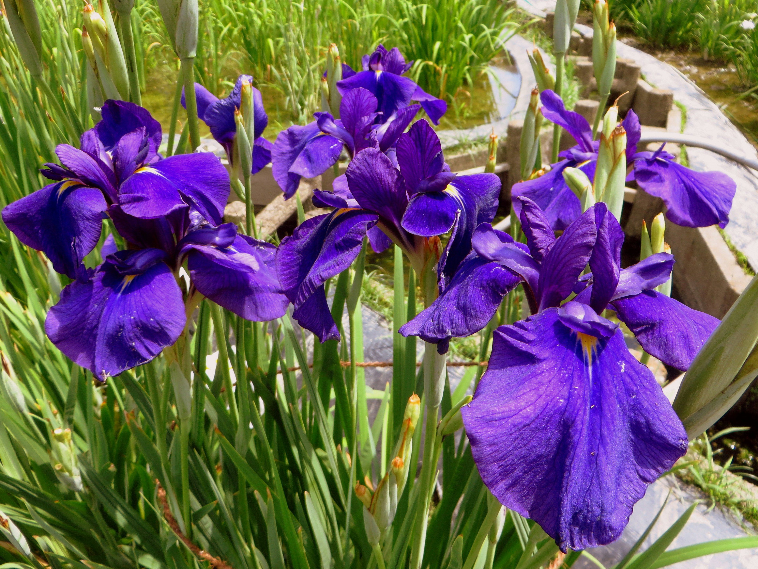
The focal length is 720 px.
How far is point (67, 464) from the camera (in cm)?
51.6
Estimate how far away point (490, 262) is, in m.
0.402
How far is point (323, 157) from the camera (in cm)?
56.9
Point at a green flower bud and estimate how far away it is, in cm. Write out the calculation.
Pixel: (333, 78)
Edge pixels: (333, 43), (335, 118)
Size in pixels = sqrt((335 - 333)^2 + (118 - 43)^2) = 75 px
Real size ≈ 6.0 cm
Distance = focal length * real size / size in pixels = 720 * 6.0 / 75 = 57.6 cm
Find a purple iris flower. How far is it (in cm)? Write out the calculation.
Pixel: (574, 376)
Edge pixels: (534, 203), (580, 549)
Size in pixels = sqrt((580 - 534)^2 + (549 - 203)^2) = 349 px
Real size ≈ 17.2 cm
Distance = focal length * real size / size in pixels = 720 * 17.2 / 349 = 35.5 cm
